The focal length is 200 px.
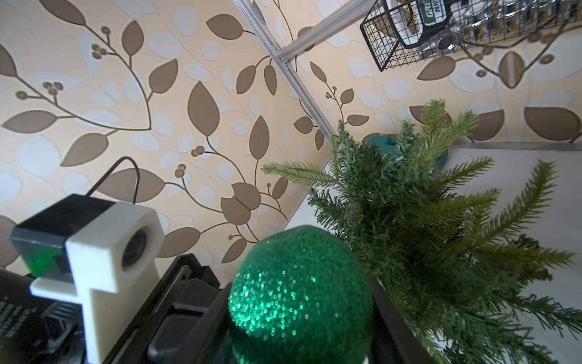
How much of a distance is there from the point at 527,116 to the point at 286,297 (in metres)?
0.64

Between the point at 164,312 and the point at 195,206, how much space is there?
0.59 m

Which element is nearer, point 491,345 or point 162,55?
point 491,345

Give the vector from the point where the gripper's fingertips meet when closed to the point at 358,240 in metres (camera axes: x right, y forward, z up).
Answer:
(0.053, 0.078, 0.002)

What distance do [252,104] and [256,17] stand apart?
0.26 meters

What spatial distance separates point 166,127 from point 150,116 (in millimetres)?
47

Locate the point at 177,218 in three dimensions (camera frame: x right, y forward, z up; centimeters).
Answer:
(-38.2, 65.5, -12.1)

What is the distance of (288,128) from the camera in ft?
2.71

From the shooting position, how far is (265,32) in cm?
69.6

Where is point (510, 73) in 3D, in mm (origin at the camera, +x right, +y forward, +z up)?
(422, 400, 192)

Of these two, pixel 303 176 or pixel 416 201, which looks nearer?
pixel 416 201

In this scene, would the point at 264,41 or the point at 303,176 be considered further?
the point at 264,41

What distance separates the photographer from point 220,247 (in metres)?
0.75

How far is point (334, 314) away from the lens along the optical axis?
6.6 centimetres

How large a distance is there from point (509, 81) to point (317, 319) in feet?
1.94

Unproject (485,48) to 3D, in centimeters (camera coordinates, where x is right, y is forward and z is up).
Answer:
(36.8, 39.4, 23.6)

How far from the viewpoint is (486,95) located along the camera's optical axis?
1.478 feet

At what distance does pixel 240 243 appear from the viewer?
78.4 cm

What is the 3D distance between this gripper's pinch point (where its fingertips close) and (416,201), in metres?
0.12

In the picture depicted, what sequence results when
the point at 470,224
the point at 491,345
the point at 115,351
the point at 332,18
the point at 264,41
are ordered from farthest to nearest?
1. the point at 264,41
2. the point at 332,18
3. the point at 470,224
4. the point at 491,345
5. the point at 115,351

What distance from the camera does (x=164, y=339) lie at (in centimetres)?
13.0

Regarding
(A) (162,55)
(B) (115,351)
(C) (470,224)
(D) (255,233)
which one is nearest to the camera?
(B) (115,351)

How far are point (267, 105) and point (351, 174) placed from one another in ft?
2.14

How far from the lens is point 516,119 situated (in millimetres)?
449

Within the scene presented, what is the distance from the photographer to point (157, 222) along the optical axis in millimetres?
126

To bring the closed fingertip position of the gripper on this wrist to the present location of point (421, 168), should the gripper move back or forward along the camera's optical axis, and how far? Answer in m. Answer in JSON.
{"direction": "forward", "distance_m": 0.063}

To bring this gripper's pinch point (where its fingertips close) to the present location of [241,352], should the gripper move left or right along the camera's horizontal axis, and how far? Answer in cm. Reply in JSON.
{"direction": "left", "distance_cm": 1.9}
